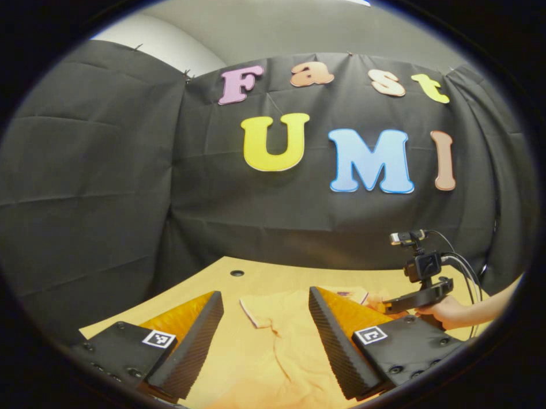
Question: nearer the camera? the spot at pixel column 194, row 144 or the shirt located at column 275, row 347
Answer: the shirt located at column 275, row 347

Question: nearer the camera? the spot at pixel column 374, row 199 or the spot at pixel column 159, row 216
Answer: the spot at pixel column 374, row 199

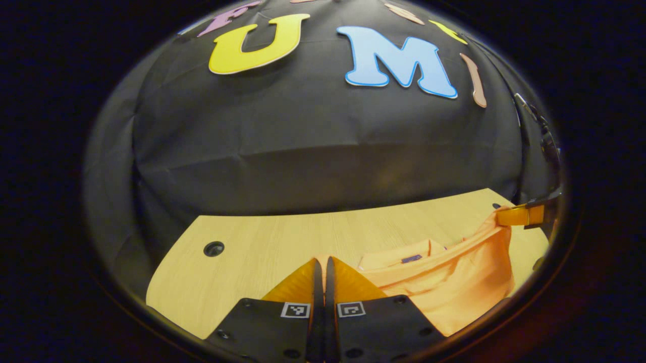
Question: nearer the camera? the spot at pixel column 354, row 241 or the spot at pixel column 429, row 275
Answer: the spot at pixel column 429, row 275

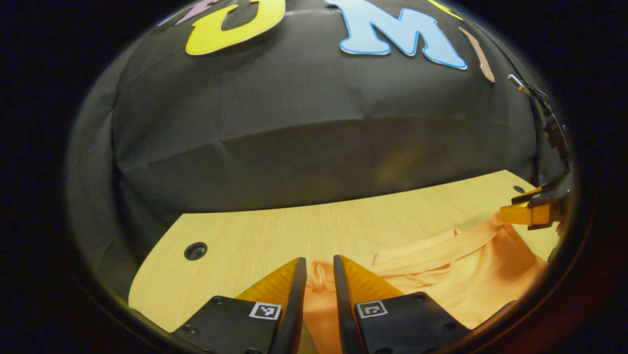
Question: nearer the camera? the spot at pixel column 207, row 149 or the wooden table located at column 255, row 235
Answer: the wooden table located at column 255, row 235

